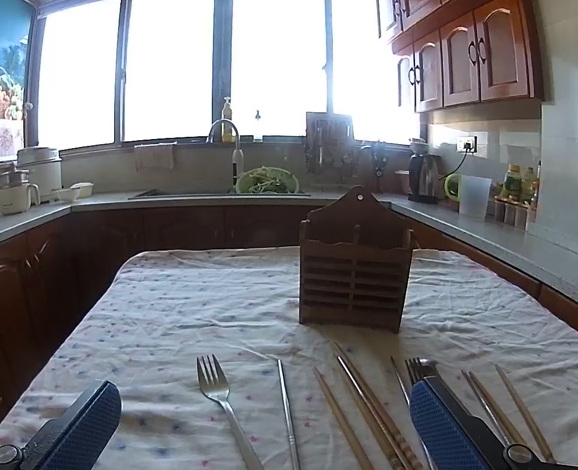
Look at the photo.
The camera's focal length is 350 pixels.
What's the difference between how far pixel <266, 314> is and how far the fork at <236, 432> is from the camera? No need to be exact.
About 0.23 m.

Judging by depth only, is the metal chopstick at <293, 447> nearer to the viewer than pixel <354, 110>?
Yes.

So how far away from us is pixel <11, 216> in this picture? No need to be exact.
About 1.13 m.

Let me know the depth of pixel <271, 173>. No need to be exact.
About 1.74 m.

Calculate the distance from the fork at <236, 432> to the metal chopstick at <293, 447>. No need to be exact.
About 0.05 m.

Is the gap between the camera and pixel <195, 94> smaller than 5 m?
Yes.

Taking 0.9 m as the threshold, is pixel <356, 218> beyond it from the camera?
No.

